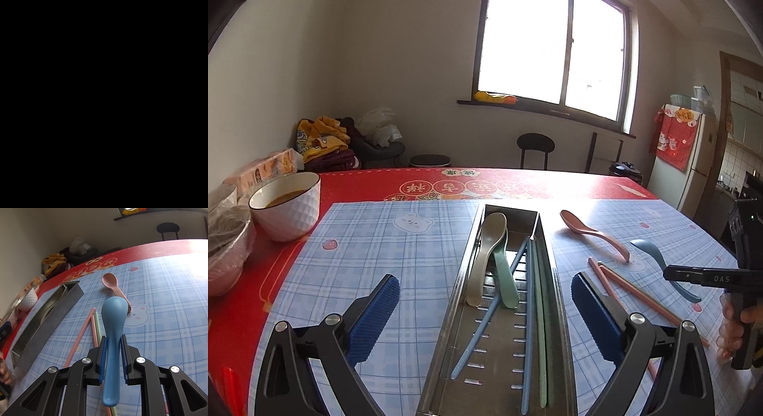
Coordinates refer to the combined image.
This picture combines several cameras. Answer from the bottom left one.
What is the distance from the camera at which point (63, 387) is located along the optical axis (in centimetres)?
6.7

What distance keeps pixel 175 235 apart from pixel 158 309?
1.158 meters

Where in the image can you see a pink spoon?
(113, 285)

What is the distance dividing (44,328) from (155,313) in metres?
0.233

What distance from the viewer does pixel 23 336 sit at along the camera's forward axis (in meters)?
0.256

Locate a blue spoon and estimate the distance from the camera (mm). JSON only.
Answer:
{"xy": [113, 319], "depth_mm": 145}

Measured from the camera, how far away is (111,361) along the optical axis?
0.343 ft

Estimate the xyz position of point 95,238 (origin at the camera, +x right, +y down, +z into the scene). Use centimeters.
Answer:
(-11.7, -83.6, 106.5)

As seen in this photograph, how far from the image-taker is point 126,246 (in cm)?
105.3

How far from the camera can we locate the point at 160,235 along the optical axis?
0.844 meters

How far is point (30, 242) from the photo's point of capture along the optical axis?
31.20 inches

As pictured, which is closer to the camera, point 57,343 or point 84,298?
point 57,343

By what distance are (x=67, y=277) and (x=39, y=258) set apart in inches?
29.76

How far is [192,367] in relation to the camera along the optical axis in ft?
0.279

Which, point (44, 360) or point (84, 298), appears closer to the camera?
point (44, 360)

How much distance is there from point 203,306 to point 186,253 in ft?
0.798

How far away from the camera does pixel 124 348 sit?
0.321 feet

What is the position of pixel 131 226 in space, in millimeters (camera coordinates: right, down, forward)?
(264, -892, 872)

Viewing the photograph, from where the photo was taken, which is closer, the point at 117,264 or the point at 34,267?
the point at 117,264
